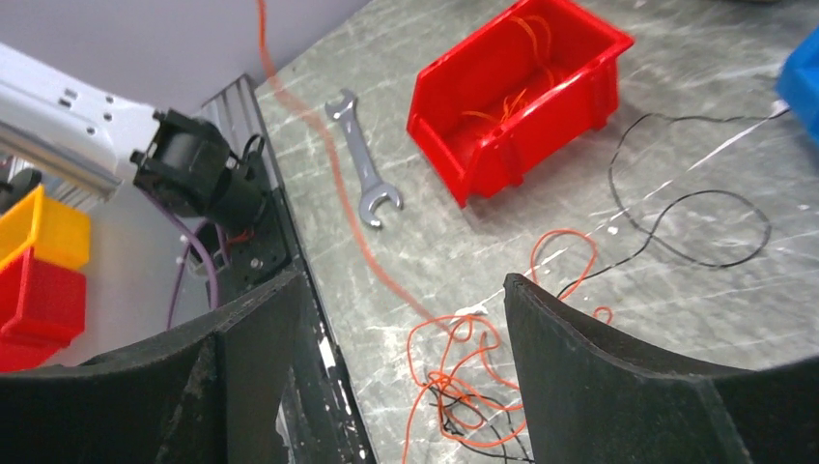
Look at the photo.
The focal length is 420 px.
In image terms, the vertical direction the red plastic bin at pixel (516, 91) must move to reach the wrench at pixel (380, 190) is down.
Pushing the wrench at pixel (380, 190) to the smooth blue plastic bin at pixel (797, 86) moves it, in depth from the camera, closer
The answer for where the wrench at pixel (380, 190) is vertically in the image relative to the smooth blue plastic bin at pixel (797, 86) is down.
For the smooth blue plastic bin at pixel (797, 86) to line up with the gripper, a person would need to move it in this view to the left.
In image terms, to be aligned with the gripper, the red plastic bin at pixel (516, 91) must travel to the left.
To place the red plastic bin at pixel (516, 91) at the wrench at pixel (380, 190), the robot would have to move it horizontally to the left in the image.
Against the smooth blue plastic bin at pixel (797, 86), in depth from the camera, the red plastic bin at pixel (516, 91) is farther.
